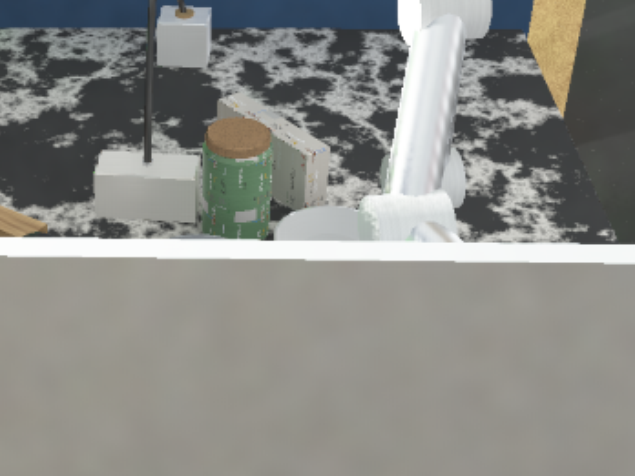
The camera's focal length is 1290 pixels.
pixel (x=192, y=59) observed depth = 1.95 metres
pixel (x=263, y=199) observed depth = 1.55 metres
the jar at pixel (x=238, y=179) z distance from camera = 1.51 metres
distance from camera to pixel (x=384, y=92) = 1.93 metres
